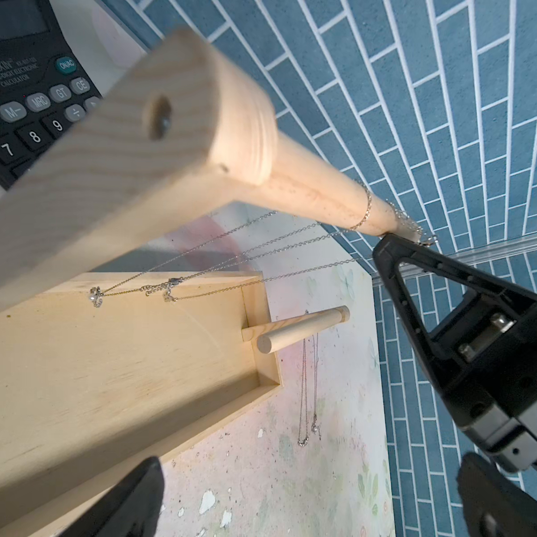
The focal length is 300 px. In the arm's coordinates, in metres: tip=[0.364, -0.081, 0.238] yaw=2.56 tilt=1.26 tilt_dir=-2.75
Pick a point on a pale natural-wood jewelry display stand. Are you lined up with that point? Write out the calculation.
Pale natural-wood jewelry display stand: pixel (44, 388)
Spot straight below the gripper: (18, 449)
Gap right in the picture ≈ 0.003 m
Gap up in the picture ≈ 0.037 m
Picture right, in the arm's axes = (cos(yaw), sin(yaw)) = (cos(2.56), sin(2.56)) = (-0.836, 0.549)
Picture up, in the arm's axes = (-sin(yaw), cos(yaw)) = (-0.549, -0.836)
Move = gap right × picture right + gap up × picture up = 0.003 × (-0.836, 0.549) + 0.037 × (-0.549, -0.836) = (-0.023, -0.029) m
Target = tip + move = (0.364, -0.081) + (-0.023, -0.029) = (0.341, -0.110) m
Length of the move = √((-0.023)² + (-0.029)²) = 0.037 m
Lined up (within 0.02 m)? 0.037 ≥ 0.02, so no
